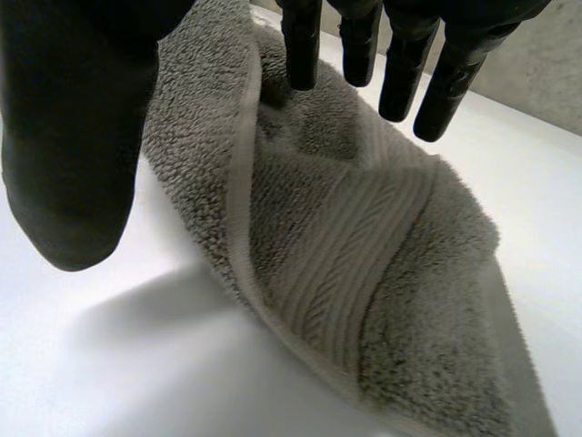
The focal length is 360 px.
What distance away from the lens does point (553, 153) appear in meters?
0.498

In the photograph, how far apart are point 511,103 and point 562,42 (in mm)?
104

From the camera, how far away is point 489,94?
0.627 m

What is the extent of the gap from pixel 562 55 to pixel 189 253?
0.628 meters

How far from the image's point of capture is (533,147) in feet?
1.655

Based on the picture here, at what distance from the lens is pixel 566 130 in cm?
56.5

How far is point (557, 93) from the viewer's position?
0.564 meters

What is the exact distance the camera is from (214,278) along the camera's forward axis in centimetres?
29.5

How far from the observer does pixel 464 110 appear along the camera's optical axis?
1.828ft

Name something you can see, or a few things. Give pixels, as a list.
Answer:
- ribbed band [355,264]

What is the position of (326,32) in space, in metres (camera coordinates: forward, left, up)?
(0.800, -0.086, 0.411)

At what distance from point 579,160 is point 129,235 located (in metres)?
0.580

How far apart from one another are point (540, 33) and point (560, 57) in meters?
0.050

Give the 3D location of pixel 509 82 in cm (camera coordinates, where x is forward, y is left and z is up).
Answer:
(60.3, -37.7, 22.6)

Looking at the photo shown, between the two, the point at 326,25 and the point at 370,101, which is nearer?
the point at 370,101

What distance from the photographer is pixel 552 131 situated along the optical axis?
549 mm
